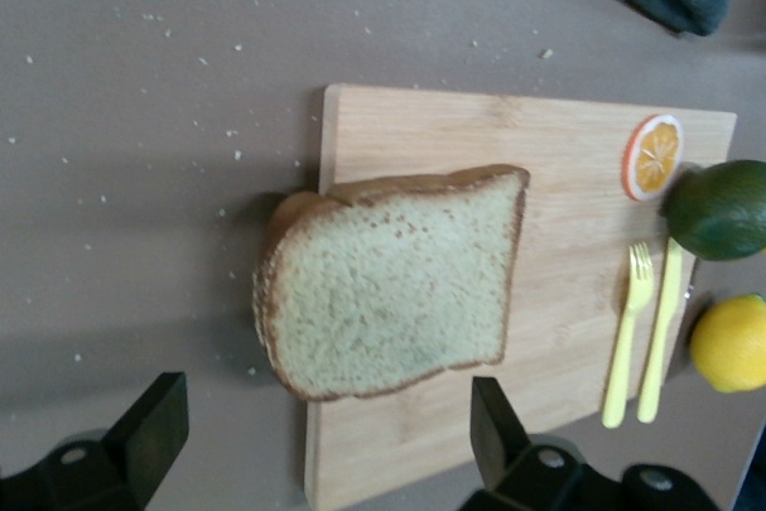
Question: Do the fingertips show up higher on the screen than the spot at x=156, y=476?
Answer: yes

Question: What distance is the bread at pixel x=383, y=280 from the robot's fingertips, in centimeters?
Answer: 7.4 cm

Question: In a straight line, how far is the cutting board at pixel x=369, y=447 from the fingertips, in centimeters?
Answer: 14.0 cm

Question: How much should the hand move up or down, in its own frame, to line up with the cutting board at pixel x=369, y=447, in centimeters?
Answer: 9.0 cm down

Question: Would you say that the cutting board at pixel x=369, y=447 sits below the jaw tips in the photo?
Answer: yes

